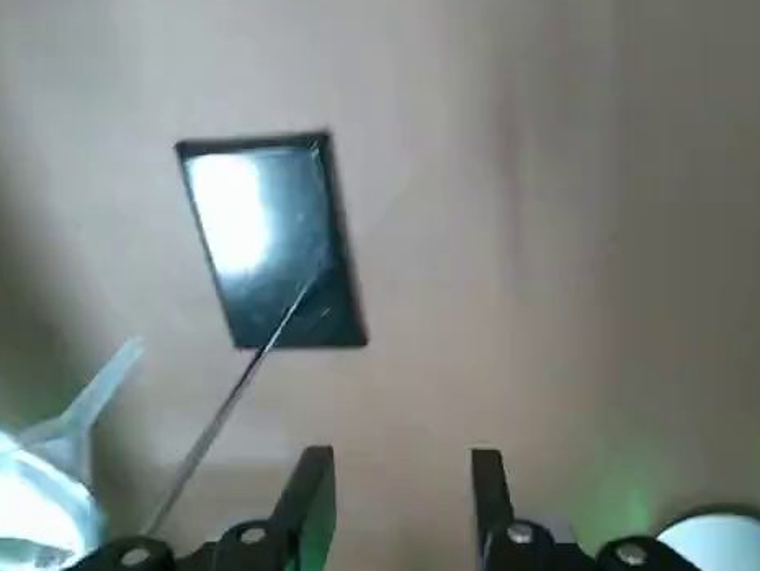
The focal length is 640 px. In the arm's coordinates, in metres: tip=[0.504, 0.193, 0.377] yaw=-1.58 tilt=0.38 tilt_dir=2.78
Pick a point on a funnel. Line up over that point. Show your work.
Funnel: at (2, 498)
Going straight down, the gripper lands at: (497, 106)
Offset right in the image ≈ -0.168 m
Offset up in the image ≈ -0.073 m
Image right, in the arm's axes = (cos(yaw), sin(yaw)) = (cos(-1.58), sin(-1.58)) = (-0.009, -1.000)
Image up, in the arm's axes = (-sin(yaw), cos(yaw)) = (1.000, -0.009)
Move = offset right × image right + offset up × image up = -0.168 × (-0.009, -1.000) + (-0.073) × (1.000, -0.009) = (-0.071, 0.169) m
New position = tip + move = (0.504, 0.193) + (-0.071, 0.169) = (0.433, 0.362) m
Distance to move = √((-0.071)² + 0.169²) = 0.183 m
Lined up to begin with (within 0.02 m)? 0.183 ≥ 0.02, so no
